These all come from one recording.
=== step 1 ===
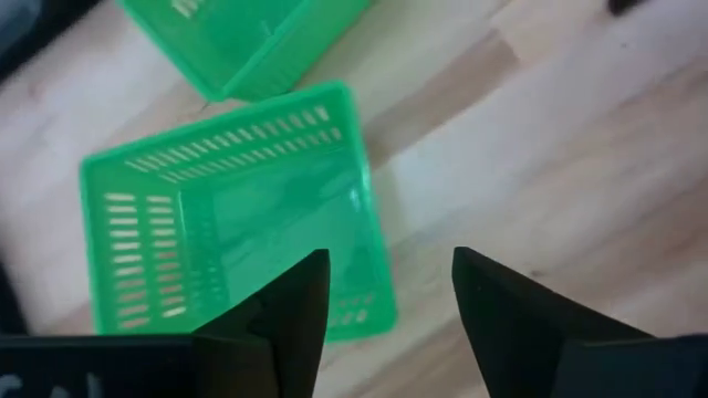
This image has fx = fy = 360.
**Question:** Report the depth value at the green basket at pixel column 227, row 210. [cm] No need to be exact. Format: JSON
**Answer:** {"result_cm": 23}

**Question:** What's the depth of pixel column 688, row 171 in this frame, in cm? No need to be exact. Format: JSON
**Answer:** {"result_cm": 18}

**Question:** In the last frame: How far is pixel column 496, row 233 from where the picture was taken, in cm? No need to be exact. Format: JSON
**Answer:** {"result_cm": 20}

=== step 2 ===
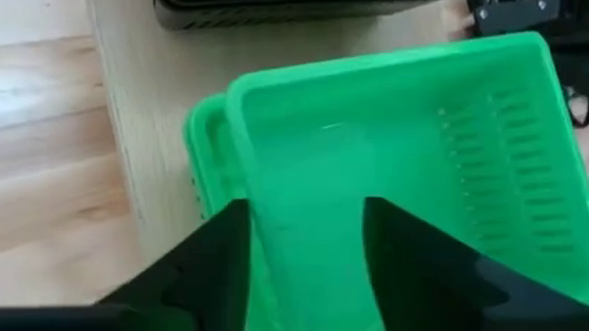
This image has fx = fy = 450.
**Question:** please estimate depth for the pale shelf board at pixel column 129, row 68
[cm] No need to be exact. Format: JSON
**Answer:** {"result_cm": 18}

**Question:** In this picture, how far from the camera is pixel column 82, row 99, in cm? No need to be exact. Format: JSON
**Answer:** {"result_cm": 31}

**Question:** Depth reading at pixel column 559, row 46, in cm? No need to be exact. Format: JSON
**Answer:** {"result_cm": 40}

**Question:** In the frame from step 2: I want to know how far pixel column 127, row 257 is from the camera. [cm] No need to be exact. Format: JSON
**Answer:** {"result_cm": 31}

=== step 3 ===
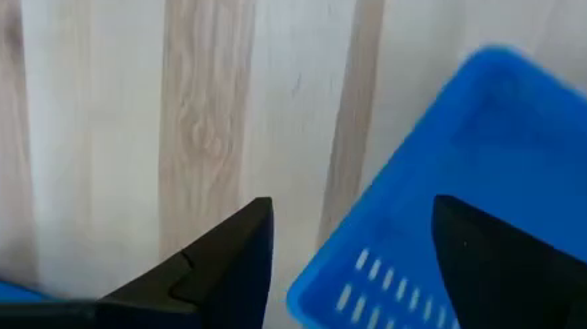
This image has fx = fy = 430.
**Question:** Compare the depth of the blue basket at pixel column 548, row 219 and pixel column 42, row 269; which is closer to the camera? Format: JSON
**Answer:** {"result": "blue basket at pixel column 548, row 219"}

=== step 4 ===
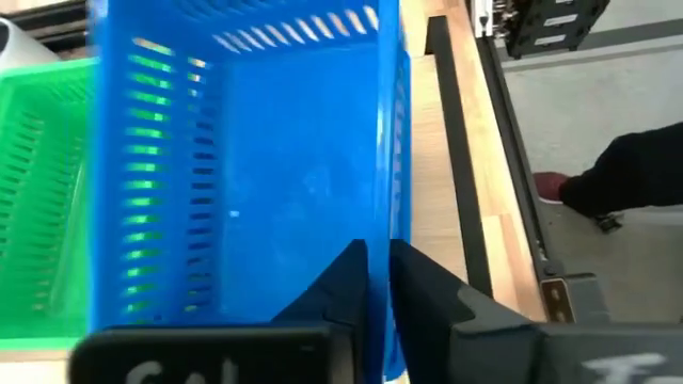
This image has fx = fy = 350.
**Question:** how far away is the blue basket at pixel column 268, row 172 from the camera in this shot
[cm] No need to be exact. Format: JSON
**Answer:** {"result_cm": 19}

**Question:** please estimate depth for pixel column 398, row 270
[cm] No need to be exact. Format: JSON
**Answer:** {"result_cm": 9}

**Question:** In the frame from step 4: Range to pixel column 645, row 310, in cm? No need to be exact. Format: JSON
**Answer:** {"result_cm": 106}

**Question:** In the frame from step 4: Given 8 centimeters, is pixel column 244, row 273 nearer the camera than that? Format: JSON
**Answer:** {"result": false}

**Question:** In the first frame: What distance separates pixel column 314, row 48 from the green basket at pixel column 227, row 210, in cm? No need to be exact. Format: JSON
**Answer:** {"result_cm": 12}

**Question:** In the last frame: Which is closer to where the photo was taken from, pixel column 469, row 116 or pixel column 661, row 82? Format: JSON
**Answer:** {"result": "pixel column 469, row 116"}

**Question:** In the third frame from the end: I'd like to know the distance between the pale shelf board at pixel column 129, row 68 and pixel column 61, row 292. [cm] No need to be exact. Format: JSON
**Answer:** {"result_cm": 18}

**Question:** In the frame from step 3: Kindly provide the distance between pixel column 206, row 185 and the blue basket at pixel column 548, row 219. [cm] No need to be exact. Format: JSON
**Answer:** {"result_cm": 16}

